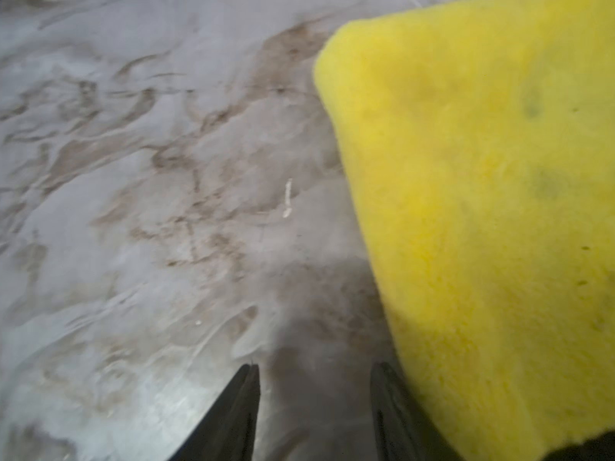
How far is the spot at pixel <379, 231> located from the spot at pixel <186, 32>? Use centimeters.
About 14.1 cm.
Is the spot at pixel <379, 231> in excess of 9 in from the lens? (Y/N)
N.
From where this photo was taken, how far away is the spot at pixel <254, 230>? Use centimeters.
11.8 cm, roughly.
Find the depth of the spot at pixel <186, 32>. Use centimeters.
Roughly 13.9 cm from the viewpoint.
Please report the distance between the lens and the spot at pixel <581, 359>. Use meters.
About 0.086 m.
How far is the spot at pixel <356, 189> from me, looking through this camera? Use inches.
The depth is 4.3 in.
